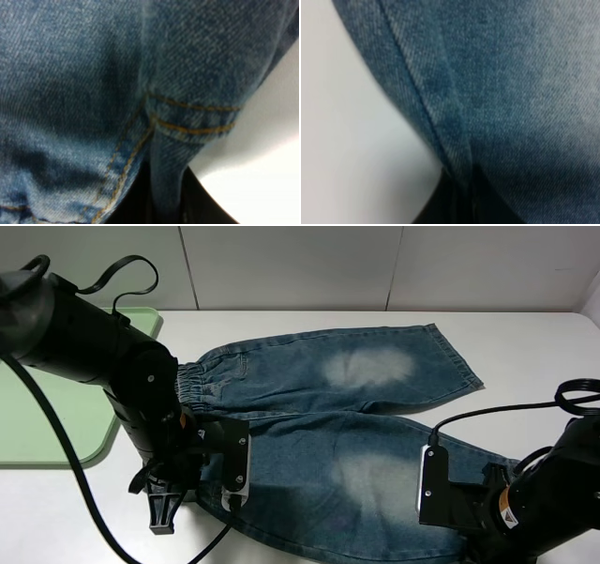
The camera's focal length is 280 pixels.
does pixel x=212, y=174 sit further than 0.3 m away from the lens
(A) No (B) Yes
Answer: A
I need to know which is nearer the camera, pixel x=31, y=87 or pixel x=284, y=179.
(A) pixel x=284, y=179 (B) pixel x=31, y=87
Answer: B
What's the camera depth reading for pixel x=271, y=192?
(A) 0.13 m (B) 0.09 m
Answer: A
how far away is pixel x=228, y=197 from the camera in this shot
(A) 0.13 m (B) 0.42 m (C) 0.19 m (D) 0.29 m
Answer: A
